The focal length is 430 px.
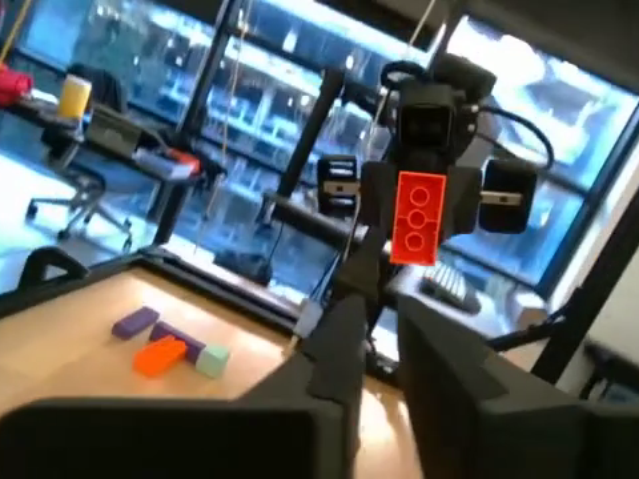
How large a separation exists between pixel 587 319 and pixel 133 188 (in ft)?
9.84

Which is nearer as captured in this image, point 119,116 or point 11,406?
point 11,406

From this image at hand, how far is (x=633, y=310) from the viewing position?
2.69m

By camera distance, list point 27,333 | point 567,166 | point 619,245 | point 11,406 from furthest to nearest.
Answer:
point 567,166 → point 619,245 → point 27,333 → point 11,406

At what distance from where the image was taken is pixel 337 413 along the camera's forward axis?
2.20 inches

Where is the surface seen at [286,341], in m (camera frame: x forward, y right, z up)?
(0.745, -0.056, -0.176)

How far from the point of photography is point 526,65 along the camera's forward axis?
10.385 ft

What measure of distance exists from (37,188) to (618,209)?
4328mm

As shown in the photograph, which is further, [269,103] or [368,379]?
[269,103]

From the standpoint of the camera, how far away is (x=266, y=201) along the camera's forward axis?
126.9 centimetres

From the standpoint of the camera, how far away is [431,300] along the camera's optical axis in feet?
3.88

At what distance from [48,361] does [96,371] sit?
0.159 ft

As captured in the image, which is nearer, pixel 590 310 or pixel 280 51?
pixel 590 310

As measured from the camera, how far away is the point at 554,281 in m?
3.28

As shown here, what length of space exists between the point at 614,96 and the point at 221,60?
3.04m

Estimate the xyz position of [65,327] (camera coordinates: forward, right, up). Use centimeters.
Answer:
(53.3, -30.9, -10.8)

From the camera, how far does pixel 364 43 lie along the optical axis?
132.71 inches

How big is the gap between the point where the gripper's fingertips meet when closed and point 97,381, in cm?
46.6

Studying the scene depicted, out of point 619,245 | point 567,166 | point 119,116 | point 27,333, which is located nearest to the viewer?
point 27,333

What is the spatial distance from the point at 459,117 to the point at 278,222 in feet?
3.02

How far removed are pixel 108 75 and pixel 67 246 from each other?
1.24 metres

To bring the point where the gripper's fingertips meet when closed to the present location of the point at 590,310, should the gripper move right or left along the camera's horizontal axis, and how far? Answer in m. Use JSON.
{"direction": "right", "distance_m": 0.428}

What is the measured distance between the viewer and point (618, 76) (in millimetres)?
2905

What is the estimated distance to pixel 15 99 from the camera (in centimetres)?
207.7

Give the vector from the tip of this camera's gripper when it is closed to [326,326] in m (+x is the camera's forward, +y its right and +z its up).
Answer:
(-0.022, -0.013, 0.003)

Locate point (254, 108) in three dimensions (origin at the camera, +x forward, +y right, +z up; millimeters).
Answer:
(3562, -525, 1074)

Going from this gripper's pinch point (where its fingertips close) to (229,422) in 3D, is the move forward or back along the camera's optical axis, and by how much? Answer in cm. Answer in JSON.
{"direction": "back", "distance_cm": 7.3}
